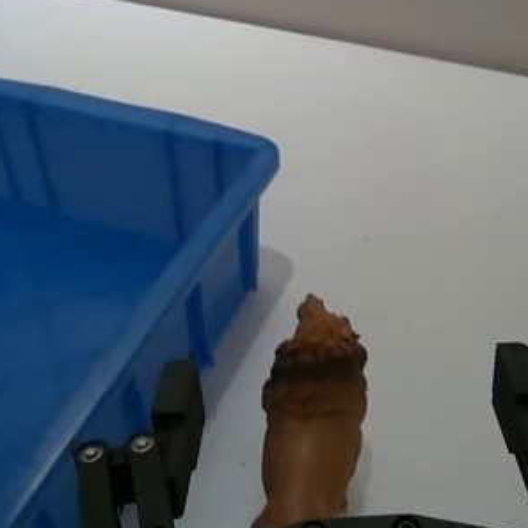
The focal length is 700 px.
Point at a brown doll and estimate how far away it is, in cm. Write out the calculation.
Location: (317, 383)
Edge pixels: (268, 413), (362, 419)
Apparent size = sqrt((362 - 268)^2 + (419 - 413)^2) = 94 px
Actual size ≈ 3.1 cm
Depth = focal length * actual size / apparent size = 700 * 3.1 / 94 = 23.1 cm
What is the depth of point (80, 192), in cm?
34.9
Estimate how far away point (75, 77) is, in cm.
48.7
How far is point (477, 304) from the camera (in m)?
0.338
